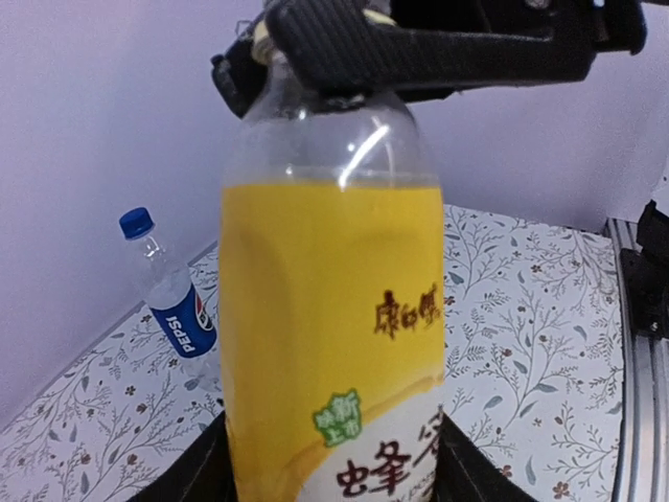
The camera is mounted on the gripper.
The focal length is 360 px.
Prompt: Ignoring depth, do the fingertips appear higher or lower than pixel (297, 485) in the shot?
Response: Higher.

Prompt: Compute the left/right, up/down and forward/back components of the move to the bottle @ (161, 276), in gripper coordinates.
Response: Left by 162 millimeters / down by 73 millimeters / forward by 206 millimeters.

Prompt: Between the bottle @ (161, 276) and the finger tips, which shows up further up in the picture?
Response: The bottle @ (161, 276).

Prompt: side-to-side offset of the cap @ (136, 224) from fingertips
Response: Left by 177 millimeters.

